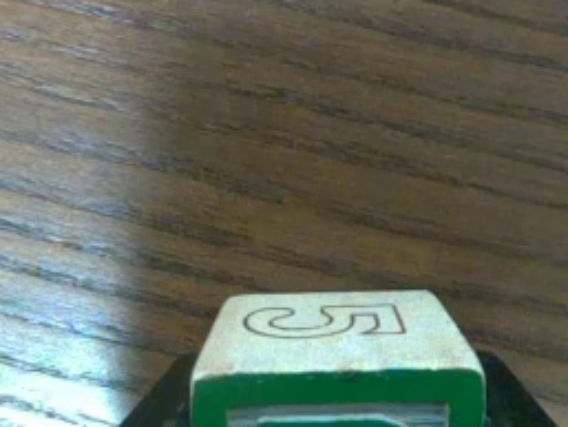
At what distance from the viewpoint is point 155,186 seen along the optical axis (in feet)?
0.335

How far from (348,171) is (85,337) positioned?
44 millimetres

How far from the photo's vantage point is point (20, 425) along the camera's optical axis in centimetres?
10.7

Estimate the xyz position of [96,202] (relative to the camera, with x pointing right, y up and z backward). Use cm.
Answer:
(-2.6, 0.2, -10.2)

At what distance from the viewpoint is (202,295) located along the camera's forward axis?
0.342ft

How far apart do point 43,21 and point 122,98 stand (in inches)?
0.60

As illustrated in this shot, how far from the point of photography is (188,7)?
9.9 cm

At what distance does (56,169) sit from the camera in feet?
0.334

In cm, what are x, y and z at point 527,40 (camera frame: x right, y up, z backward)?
(3.5, 2.5, -9.9)

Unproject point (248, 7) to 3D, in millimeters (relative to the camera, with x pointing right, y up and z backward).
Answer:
(-5, 29, -98)

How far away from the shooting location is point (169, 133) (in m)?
0.101

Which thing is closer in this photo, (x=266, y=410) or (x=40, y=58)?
(x=266, y=410)

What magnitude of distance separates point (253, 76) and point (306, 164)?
0.014m

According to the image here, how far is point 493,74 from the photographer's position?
0.327 feet

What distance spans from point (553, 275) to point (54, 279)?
0.234 ft

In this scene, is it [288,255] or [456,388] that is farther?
[288,255]

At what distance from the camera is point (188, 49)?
9.9cm

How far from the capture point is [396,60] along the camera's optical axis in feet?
0.326

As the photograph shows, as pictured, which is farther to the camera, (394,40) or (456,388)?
(394,40)

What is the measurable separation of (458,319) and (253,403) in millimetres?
42
